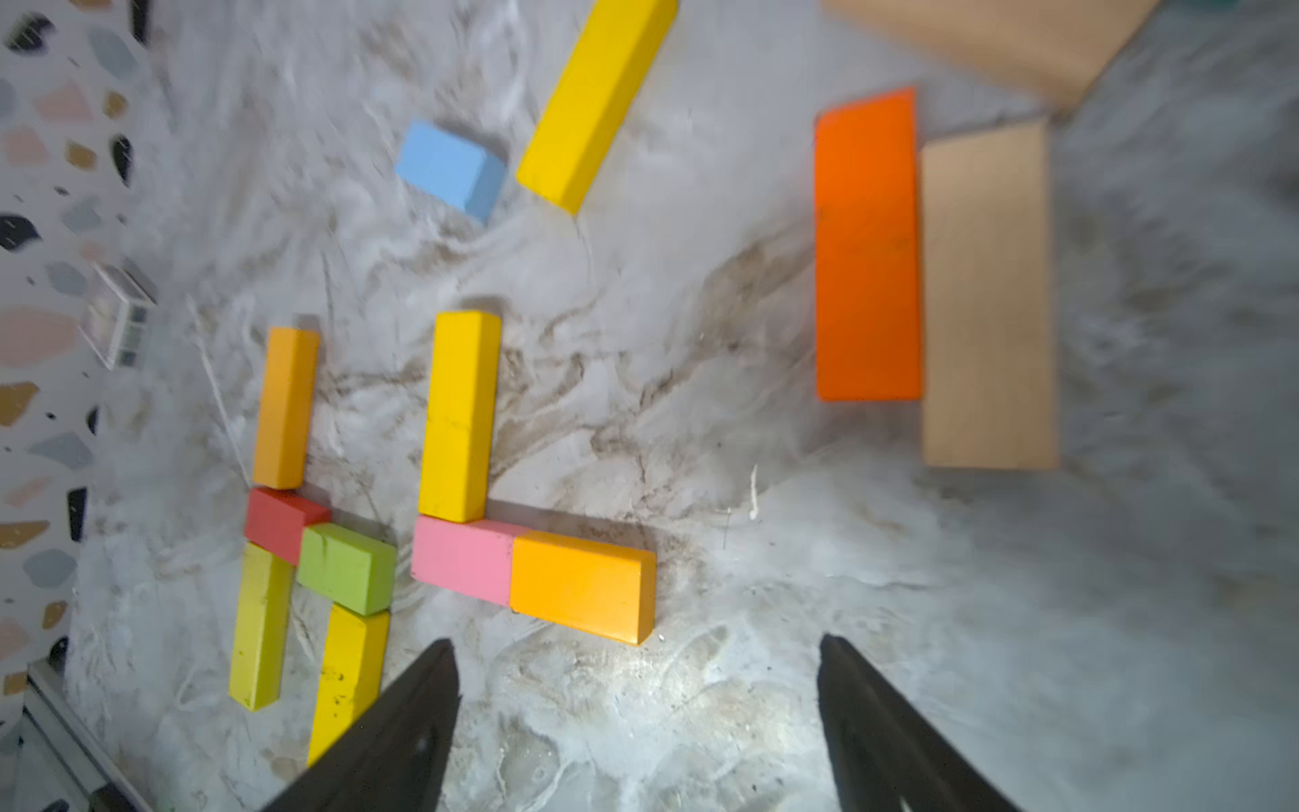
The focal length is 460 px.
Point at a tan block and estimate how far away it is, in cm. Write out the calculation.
Position in the image: (989, 295)
Endpoints: (981, 131), (990, 468)
Size in the image = sqrt((990 - 981)^2 + (468 - 131)^2) = 337 px
Physical size: about 8.9 cm
Distance from the camera = focal length * physical size / size in the image = 460 * 8.9 / 337 = 12.1 cm
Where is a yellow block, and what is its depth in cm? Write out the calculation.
Position in the image: (459, 415)
Endpoints: (427, 412), (493, 419)
Size in the image = sqrt((493 - 427)^2 + (419 - 412)^2) = 66 px
Physical size: about 3.2 cm
Distance from the camera = focal length * physical size / size in the image = 460 * 3.2 / 66 = 22.3 cm
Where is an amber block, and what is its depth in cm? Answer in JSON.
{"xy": [583, 585], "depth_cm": 17.6}
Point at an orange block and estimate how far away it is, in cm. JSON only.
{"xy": [868, 245], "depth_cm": 14.1}
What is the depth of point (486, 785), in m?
0.208
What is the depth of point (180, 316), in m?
0.369
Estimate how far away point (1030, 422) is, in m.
0.122
